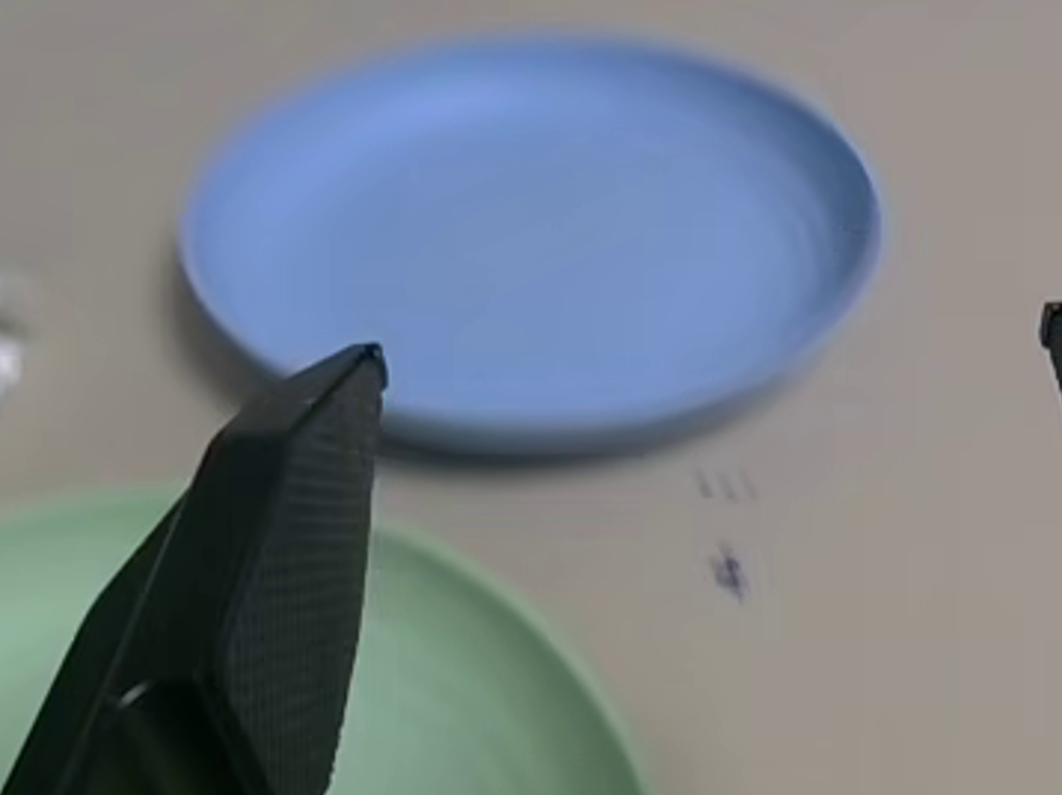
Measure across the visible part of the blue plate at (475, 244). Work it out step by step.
Actual size ~ 18.5 cm
Opposite edges: (182, 244), (876, 244)
Apparent size = 876 - 182 = 694 px
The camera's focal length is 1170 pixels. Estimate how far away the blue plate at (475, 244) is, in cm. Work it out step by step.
Distance = focal length * actual size / apparent size = 1170 * 18.5 / 694 = 31.2 cm
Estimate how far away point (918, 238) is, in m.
0.354
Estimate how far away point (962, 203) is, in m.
0.372
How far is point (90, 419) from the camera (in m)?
0.284
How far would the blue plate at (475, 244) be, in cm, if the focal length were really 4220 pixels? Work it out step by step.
Distance = focal length * actual size / apparent size = 4220 * 18.5 / 694 = 112.5 cm
